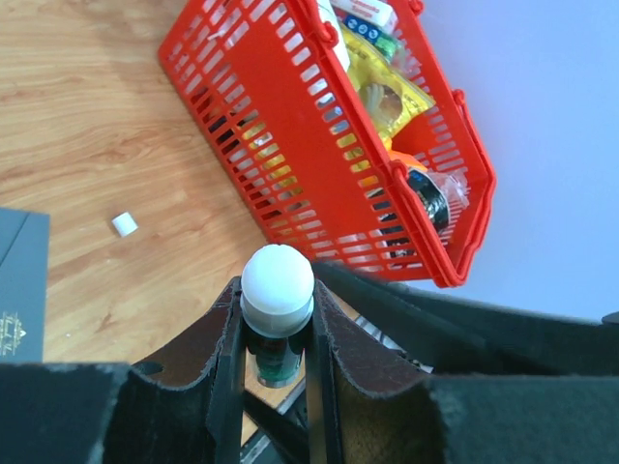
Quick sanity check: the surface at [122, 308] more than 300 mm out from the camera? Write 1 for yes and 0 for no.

1

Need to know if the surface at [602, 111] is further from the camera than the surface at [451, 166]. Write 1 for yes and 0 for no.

0

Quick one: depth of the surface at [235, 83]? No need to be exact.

~482 mm.

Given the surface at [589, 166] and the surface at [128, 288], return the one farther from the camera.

The surface at [589, 166].

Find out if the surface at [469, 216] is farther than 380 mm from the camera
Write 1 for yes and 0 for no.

1

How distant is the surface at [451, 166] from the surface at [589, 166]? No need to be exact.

~189 mm.

